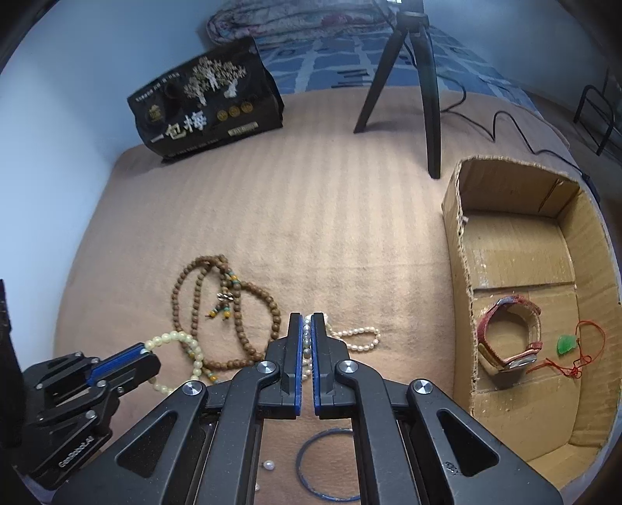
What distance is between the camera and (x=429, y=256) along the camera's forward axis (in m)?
0.181

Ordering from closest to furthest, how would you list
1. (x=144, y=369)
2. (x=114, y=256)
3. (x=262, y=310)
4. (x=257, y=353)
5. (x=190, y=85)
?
(x=144, y=369), (x=257, y=353), (x=262, y=310), (x=190, y=85), (x=114, y=256)

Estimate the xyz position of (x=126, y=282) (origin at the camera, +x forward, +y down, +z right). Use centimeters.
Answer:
(25.6, 3.3, -24.5)

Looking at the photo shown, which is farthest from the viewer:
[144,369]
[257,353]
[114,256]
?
[114,256]

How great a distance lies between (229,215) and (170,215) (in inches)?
4.20

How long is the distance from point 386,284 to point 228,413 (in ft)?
0.508

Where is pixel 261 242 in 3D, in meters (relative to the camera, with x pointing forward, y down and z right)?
(0.228, -0.015, -0.043)

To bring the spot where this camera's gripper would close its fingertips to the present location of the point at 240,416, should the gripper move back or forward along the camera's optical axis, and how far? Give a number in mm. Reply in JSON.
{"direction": "back", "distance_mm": 75}

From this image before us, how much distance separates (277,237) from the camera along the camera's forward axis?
22.6 centimetres

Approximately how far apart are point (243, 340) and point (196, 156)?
1.021 ft

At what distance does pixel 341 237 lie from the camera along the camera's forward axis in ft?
0.688

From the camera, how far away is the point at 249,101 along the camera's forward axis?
0.889 ft

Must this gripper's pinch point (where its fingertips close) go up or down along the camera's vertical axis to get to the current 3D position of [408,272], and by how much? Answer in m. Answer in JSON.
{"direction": "up", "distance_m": 0.025}

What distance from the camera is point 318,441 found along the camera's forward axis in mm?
139

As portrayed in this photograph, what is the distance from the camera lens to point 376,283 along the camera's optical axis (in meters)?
0.184

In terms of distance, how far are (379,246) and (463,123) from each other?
0.804 ft

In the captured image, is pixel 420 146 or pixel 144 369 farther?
pixel 420 146

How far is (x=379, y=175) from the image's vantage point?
0.232 m

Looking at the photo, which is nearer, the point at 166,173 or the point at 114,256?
the point at 114,256

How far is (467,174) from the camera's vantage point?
0.153 meters

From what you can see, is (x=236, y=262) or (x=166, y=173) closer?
(x=236, y=262)

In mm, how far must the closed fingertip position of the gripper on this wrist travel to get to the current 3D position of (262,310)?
78

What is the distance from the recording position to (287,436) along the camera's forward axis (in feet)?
0.476

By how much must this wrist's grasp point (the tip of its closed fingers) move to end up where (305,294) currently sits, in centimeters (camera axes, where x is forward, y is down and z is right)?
(6.5, -0.7, -0.2)

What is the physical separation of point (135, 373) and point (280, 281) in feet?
0.455

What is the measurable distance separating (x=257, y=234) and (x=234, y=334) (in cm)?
9.9

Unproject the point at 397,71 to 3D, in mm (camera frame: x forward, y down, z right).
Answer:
(369, -402, 196)
